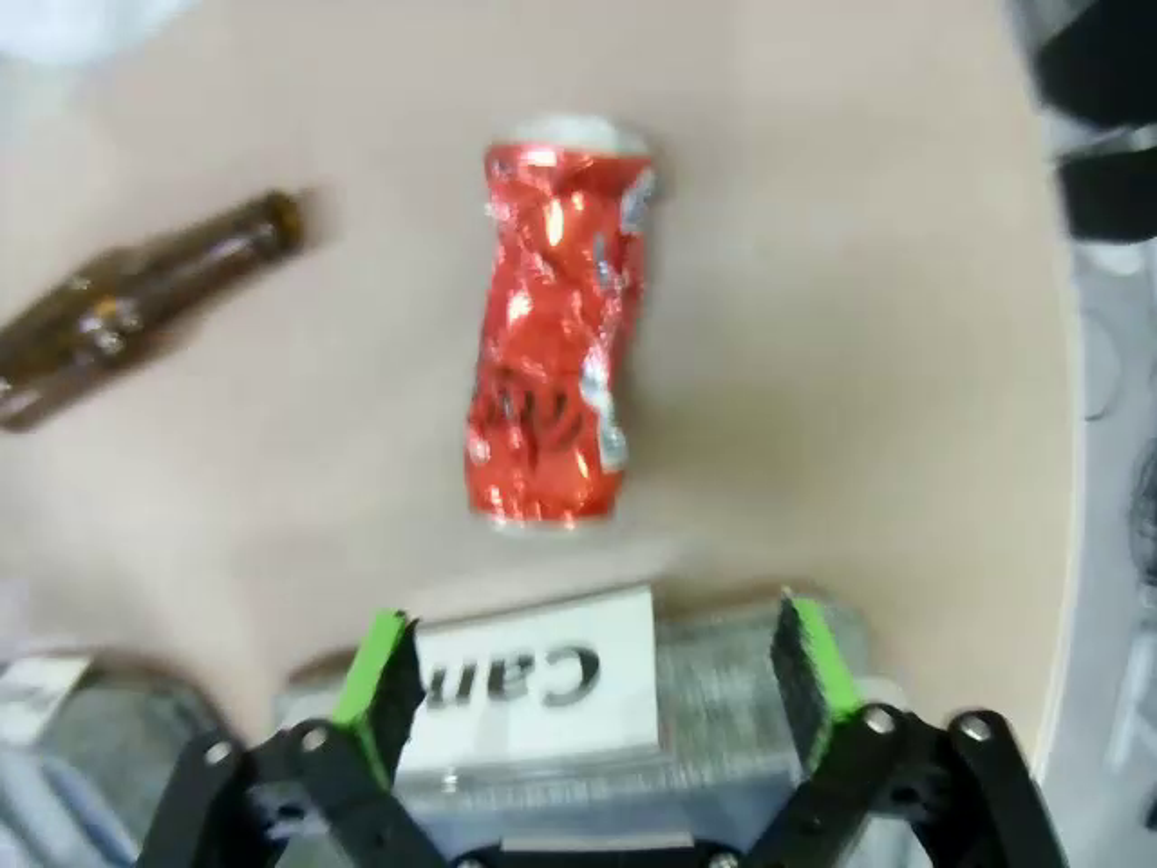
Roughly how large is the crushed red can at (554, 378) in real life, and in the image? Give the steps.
Actual span ~ 12.8 cm
Edges: (545, 520), (573, 116)
Span in pixels = sqrt((573 - 545)**2 + (520 - 116)**2) = 405 px
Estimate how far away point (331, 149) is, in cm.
23.1
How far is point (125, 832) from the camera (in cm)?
21.8
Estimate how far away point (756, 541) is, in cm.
25.2
